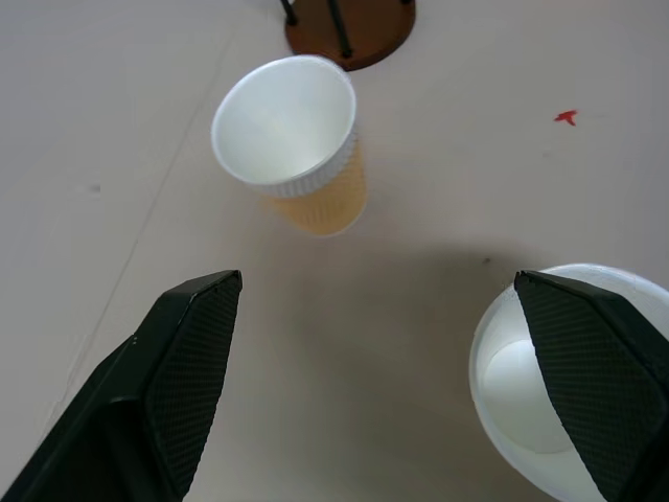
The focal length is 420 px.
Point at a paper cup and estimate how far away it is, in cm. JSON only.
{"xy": [284, 138], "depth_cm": 24.0}
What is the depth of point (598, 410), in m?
0.072
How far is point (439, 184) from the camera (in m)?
0.260
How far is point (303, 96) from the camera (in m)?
0.224
